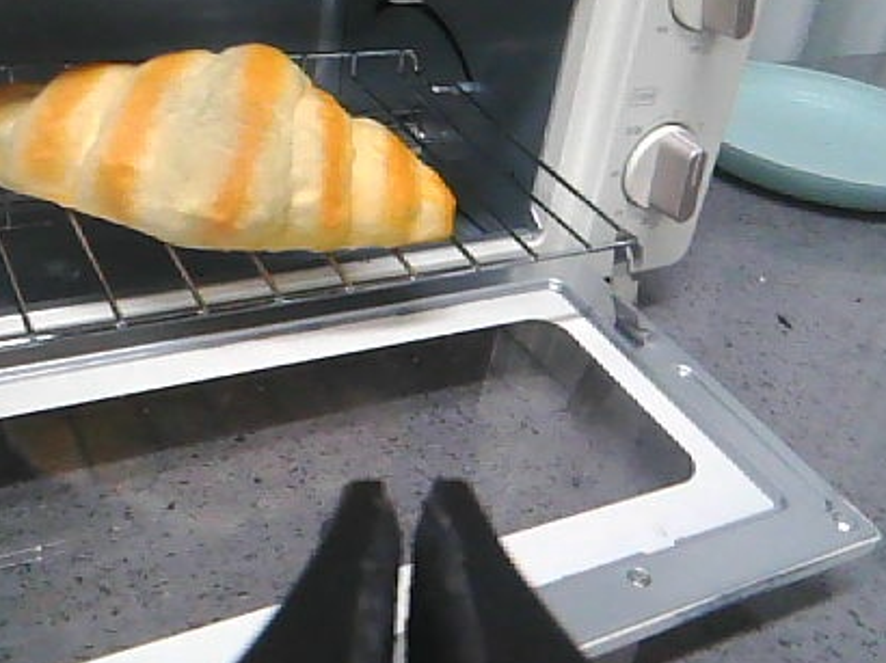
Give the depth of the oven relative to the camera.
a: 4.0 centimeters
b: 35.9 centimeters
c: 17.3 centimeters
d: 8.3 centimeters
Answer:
b
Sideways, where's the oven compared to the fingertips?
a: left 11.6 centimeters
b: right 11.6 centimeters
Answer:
a
